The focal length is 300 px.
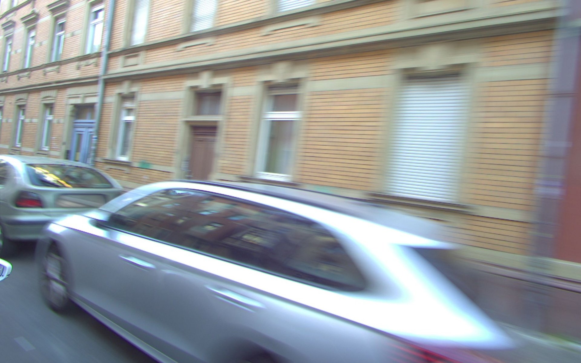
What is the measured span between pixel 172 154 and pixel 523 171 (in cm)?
770

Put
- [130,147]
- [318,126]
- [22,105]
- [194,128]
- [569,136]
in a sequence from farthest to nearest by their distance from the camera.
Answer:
[22,105]
[130,147]
[194,128]
[318,126]
[569,136]

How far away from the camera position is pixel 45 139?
13.2 metres

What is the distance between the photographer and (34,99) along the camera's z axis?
13.5 metres

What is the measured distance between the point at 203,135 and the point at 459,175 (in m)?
6.03

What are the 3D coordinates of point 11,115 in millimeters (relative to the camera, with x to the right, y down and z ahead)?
(-13886, -3541, 14813)

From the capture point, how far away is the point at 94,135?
10237 mm

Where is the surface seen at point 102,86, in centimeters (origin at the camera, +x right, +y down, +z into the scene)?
(-648, -340, 1023)

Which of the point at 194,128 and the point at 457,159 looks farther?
the point at 194,128

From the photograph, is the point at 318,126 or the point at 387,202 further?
the point at 318,126

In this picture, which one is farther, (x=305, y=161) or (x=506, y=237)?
(x=305, y=161)

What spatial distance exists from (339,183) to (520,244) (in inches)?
113

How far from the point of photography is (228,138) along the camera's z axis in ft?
23.6

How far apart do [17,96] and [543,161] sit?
20130 millimetres

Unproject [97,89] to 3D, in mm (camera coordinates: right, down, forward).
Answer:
(-6873, -3421, 10541)

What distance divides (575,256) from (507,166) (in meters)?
1.37

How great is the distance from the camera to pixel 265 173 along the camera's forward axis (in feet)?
23.9

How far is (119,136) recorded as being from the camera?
395 inches

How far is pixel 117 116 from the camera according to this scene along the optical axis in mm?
9873

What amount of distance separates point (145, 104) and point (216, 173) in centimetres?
375

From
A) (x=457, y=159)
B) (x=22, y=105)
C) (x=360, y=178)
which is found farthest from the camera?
(x=22, y=105)

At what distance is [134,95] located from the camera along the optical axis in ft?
31.1

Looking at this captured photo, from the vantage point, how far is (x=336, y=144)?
5.72 meters
